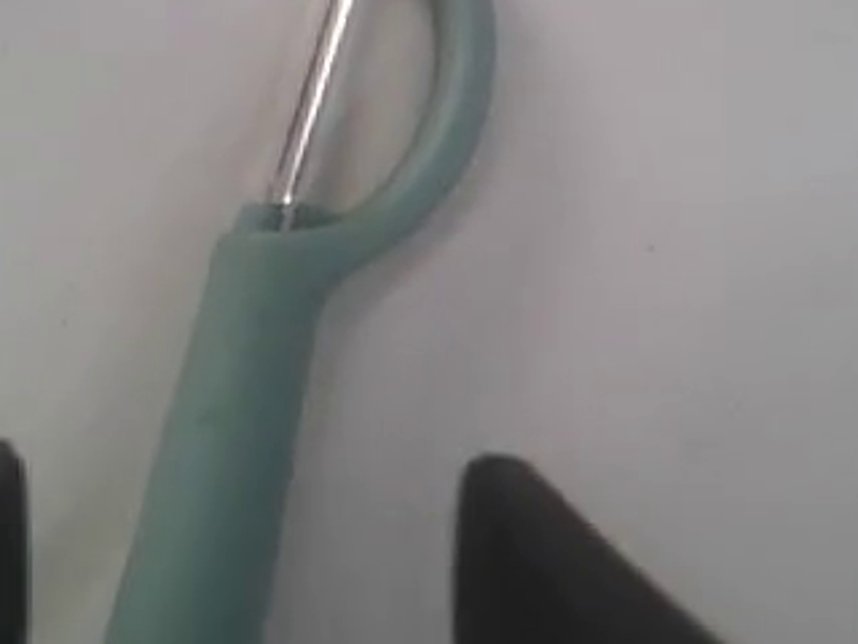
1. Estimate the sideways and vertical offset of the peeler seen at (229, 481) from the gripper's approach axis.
0.1 centimeters left; 2.4 centimeters down
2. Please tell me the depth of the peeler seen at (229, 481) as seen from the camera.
17.5 centimeters
